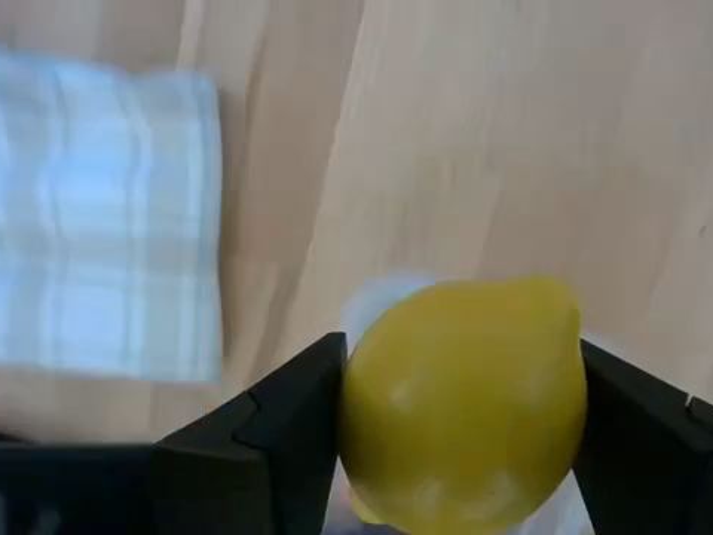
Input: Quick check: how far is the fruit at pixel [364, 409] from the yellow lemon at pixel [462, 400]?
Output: 1.6cm.
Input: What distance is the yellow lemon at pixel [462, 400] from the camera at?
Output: 7.2cm.
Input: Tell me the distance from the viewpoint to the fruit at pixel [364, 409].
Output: 7.9cm.
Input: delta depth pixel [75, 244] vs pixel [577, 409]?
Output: 16.3cm.
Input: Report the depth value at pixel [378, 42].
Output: 24.4cm.
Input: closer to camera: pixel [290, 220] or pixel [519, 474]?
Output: Pixel [519, 474].
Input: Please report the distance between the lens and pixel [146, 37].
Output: 26.0cm.
